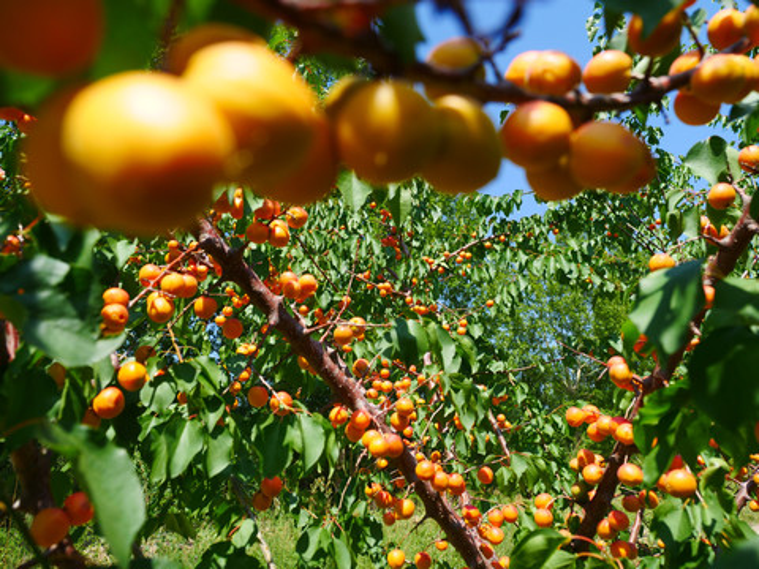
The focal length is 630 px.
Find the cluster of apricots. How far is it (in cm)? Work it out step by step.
Location: (60, 520)
Endpoints: (32, 538), (89, 500)
Apparent size = √((89 - 32)² + (538 - 500)²) = 69 px
Actual size ≈ 6.0 cm
Distance = focal length · actual size / apparent size = 630 · 6.0 / 69 = 54.8 cm
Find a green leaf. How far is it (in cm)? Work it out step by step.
Location: (668, 305)
Endpoints: (657, 350), (685, 263)
Apparent size = √((685 - 657)² + (350 - 263)²) = 91 px
Actual size ≈ 7.6 cm
Distance = focal length · actual size / apparent size = 630 · 7.6 / 91 = 52.6 cm
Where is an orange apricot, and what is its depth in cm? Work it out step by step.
Location: (536, 135)
Endpoints: (505, 155), (568, 114)
Apparent size = √((568 - 505)² + (155 - 114)²) = 75 px
Actual size ≈ 4.0 cm
Distance = focal length · actual size / apparent size = 630 · 4.0 / 75 = 33.6 cm
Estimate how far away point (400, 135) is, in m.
0.281
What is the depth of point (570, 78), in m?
0.368
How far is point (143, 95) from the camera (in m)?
0.237
